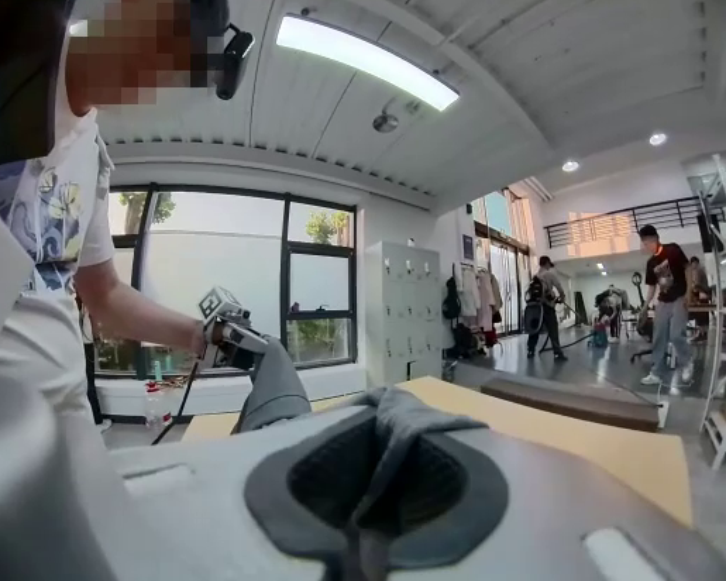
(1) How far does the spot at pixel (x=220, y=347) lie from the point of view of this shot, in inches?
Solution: ~15.1 inches.
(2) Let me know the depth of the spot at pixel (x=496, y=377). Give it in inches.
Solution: ~86.5 inches.
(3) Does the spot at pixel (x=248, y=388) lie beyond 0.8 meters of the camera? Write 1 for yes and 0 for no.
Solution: 1
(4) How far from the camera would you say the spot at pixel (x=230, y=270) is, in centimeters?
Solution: ~227.5 centimeters.
